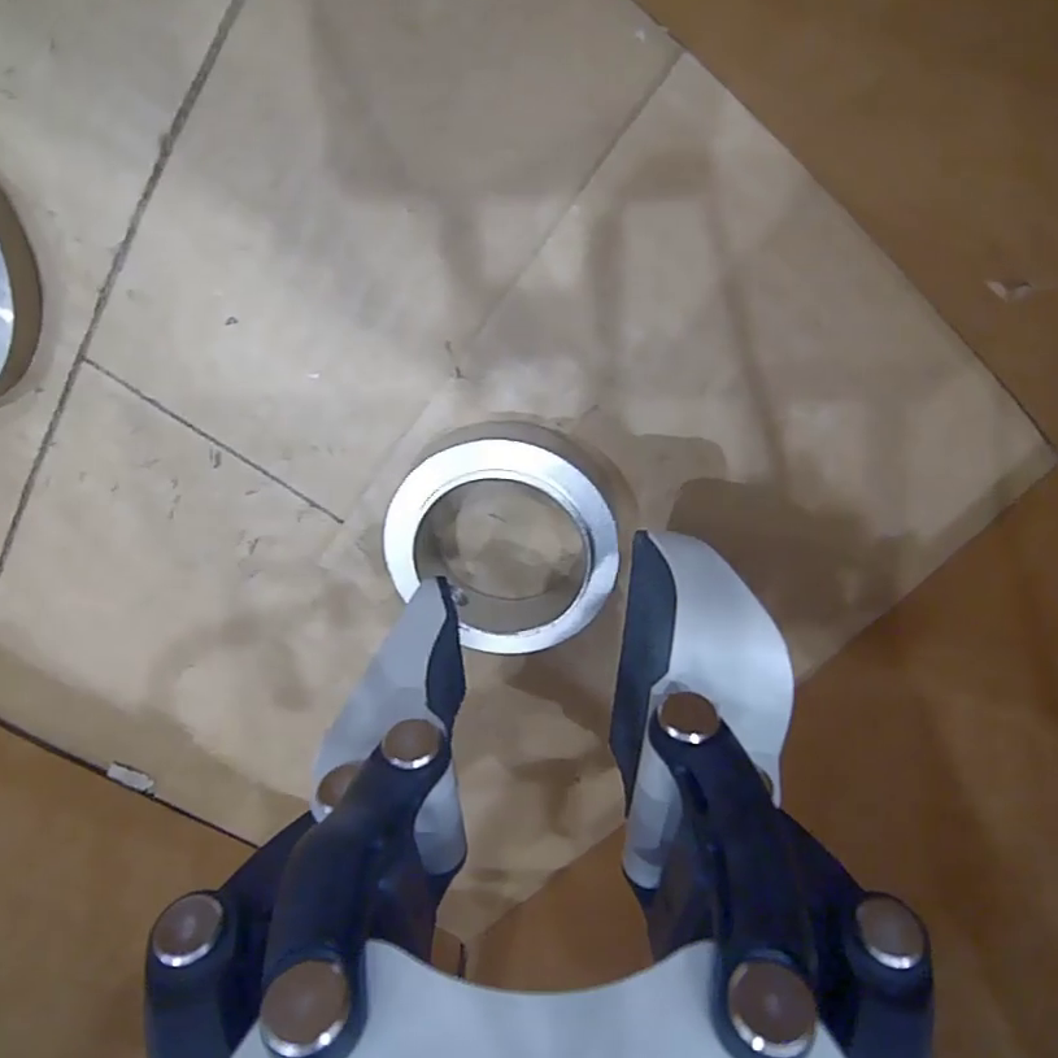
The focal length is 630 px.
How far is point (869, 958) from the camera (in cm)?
6.5
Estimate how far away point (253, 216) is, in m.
0.11
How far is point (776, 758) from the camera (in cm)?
8.7
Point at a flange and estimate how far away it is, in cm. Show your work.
Position in the image: (526, 487)
Edge pixels: (418, 462), (602, 606)
Span in the image = √((602 − 418)² + (606 − 462)²) = 234 px
Physical span ≈ 5.2 cm
Depth = focal length × physical span / span in the image = 630 × 5.2 / 234 = 14.0 cm
